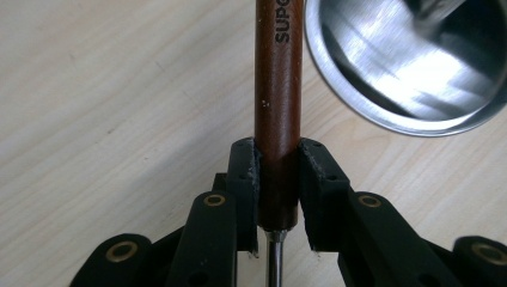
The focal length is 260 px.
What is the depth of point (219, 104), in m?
0.16
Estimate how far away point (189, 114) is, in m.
0.15
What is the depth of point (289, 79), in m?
0.09
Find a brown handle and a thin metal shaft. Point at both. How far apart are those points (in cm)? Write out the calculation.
Brown handle: pixel (279, 29), depth ≈ 8.8 cm
Thin metal shaft: pixel (275, 236), depth ≈ 9.6 cm
Offset in the image plane ≈ 7.3 cm
Depth offset = 9.6 − 8.8 = 0.8 cm
Total distance = √(offset in the image plane² + depth offset²) = √(7.3² + 0.8²) = 7.3 cm
